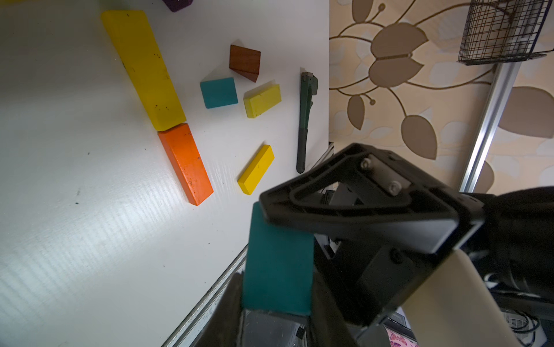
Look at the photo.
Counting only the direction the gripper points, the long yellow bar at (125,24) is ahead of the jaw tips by 12.7 cm.
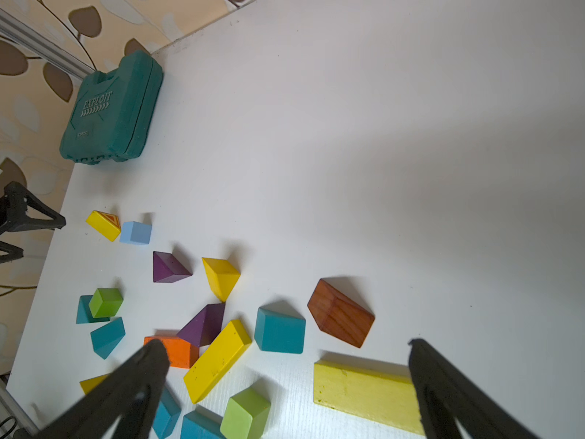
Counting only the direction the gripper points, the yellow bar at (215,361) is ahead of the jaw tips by 10.7 cm.
